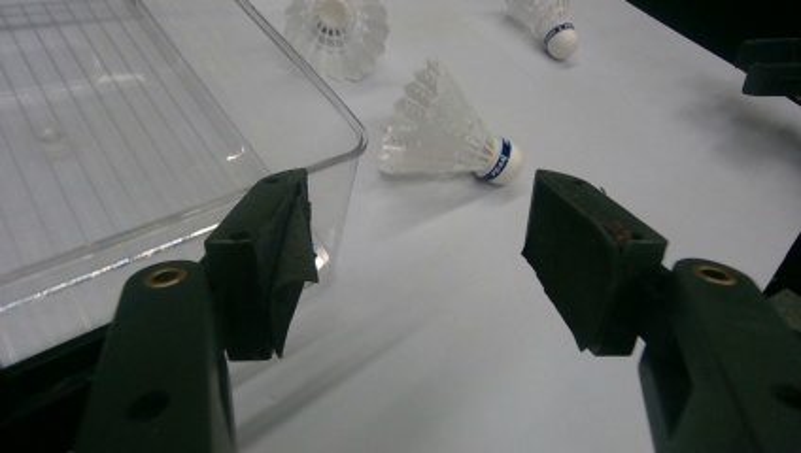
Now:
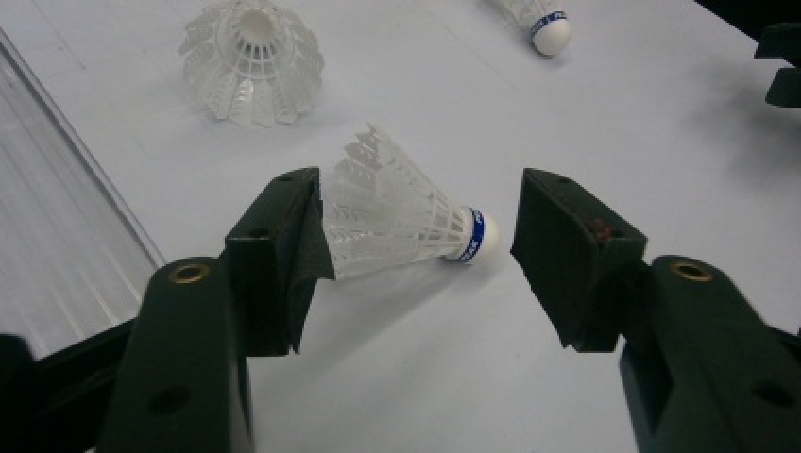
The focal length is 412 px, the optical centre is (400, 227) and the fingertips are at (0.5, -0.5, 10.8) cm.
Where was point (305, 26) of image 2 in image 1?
[379, 5]
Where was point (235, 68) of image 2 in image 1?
[315, 40]
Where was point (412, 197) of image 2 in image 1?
[457, 122]
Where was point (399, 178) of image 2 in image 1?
[449, 106]
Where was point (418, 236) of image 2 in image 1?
[456, 153]
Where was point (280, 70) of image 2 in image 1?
[349, 44]
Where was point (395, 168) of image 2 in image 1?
[447, 98]
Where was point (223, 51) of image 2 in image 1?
[308, 25]
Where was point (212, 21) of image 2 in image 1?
[301, 9]
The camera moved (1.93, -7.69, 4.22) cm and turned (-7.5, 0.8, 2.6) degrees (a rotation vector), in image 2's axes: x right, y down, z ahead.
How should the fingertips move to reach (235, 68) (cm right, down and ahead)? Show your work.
Match in image 1: (315, 40)
Lens distortion: small
Corrected for the turn = (315, 40) rotated by (7.5, -0.8, -2.6) degrees = (292, -26)
Parallax in y = -26 - 68 = -94 px
Pixels from centre = -26 - 227 = -253 px
Depth = (focal length × move down - pixels from centre × move ahead) / parallax = (412 × (-7.69) - (-253) × 4.22) / (-94) = (-3168.28 - (-1067.66)) / (-94) = -2100.62 / (-94) = 22.3 cm
Right of the camera = (x - centre x) × depth / focal length = (235 - 400) × 22.3 / 412 = -8.9 cm
Down from the camera = (y - centre y) × depth / focal length = (68 - 227) × 22.3 / 412 = -8.6 cm
Offset = (right, down, depth) - fingertips = (-8.9, -8.6, 22.3) - (0.5, -0.5, 10.8) = (-9.4, -8.1, 11.5) cm
Between the fingers? no
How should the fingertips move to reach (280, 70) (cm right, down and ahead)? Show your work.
Match in image 1: (349, 44)
Lens distortion: small
Corrected for the turn = (349, 44) rotated by (7.5, -0.8, -2.6) degrees = (329, -23)
Parallax in y = -23 - 70 = -93 px
Pixels from centre = -23 - 227 = -250 px
Depth = (focal length × move down - pixels from centre × move ahead) / parallax = (412 × (-7.69) - (-250) × 4.22) / (-93) = (-3168.28 - (-1055)) / (-93) = -2113.28 / (-93) = 22.7 cm
Right of the camera = (x - centre x) × depth / focal length = (280 - 400) × 22.7 / 412 = -6.6 cm
Down from the camera = (y - centre y) × depth / focal length = (70 - 227) × 22.7 / 412 = -8.7 cm
Offset = (right, down, depth) - fingertips = (-6.6, -8.7, 22.7) - (0.5, -0.5, 10.8) = (-7.1, -8.2, 11.9) cm
Between the fingers? no
